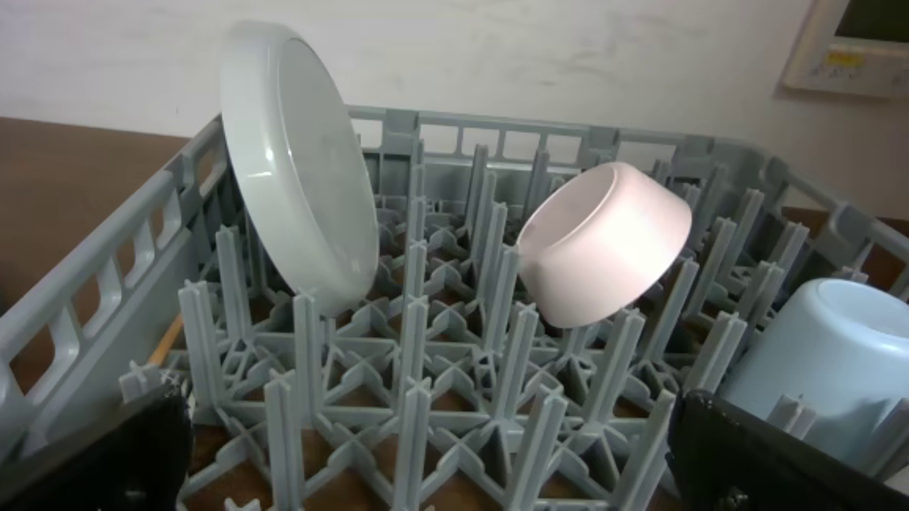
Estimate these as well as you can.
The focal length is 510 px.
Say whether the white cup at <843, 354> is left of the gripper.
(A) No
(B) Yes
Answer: A
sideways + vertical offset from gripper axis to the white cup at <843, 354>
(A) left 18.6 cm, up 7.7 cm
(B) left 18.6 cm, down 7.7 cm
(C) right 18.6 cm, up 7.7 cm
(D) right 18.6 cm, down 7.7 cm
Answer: D
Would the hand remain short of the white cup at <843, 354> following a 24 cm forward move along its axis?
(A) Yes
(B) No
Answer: B
